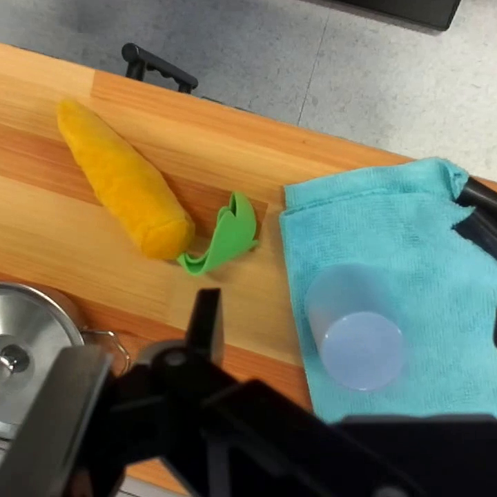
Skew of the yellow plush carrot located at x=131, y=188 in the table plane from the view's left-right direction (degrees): 46
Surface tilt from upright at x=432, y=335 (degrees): 88
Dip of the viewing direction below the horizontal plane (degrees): 76
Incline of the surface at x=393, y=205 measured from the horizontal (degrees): 23
